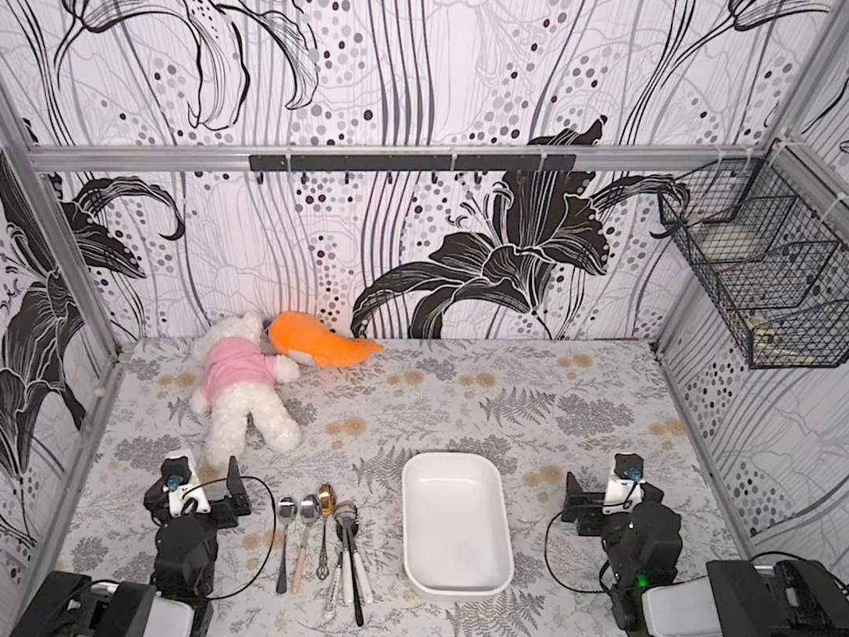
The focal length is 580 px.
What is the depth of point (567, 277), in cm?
116.0
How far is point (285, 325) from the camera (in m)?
1.189
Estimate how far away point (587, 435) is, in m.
1.090
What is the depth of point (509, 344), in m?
1.245
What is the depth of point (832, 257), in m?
0.794
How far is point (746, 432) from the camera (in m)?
1.024
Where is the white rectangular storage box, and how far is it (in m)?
(455, 538), 0.944 m
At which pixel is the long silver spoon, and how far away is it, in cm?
(288, 507), 97.8 cm
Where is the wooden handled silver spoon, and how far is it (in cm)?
(310, 506), 97.4 cm
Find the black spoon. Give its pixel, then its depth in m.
(352, 586), 0.900 m
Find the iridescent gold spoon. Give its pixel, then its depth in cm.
(326, 499), 98.9 cm
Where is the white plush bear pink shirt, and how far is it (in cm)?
(238, 382), 104.9 cm
